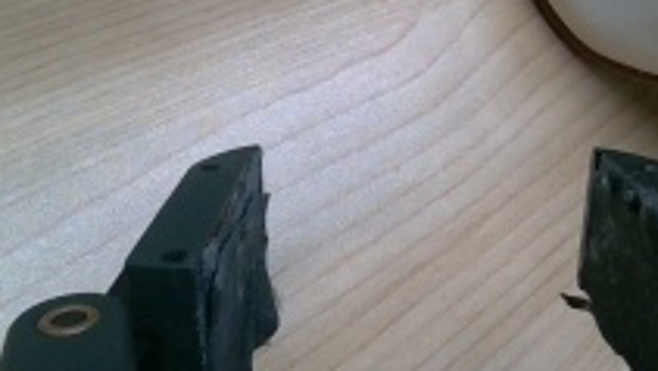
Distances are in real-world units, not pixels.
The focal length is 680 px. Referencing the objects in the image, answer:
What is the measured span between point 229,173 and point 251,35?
68mm

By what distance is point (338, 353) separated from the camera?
5.39 inches

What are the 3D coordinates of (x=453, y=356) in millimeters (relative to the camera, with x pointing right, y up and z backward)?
(27, -37, -144)

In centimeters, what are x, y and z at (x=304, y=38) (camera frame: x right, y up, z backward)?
(-0.6, 3.4, -16.0)

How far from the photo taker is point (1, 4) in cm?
14.0

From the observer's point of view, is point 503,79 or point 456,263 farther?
point 503,79

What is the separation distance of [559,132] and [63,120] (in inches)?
4.73

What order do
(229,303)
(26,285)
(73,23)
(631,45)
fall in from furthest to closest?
(631,45)
(73,23)
(26,285)
(229,303)

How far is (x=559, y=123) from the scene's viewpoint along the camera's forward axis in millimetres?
177

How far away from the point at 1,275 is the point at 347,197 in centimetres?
6.9

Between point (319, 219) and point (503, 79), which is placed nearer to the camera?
point (319, 219)

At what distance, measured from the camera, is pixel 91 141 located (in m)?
0.136

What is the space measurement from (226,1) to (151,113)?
0.034 metres

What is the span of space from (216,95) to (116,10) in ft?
0.091

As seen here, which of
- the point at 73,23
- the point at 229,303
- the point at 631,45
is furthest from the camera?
the point at 631,45

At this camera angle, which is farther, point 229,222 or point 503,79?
point 503,79

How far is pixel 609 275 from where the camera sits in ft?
0.317

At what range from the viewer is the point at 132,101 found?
141 millimetres

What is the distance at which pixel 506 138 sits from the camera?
0.557 ft

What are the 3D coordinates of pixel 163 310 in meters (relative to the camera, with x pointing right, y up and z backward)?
(-0.018, -0.013, -0.074)

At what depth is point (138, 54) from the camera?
0.478 feet

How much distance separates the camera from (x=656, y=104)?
7.55 inches
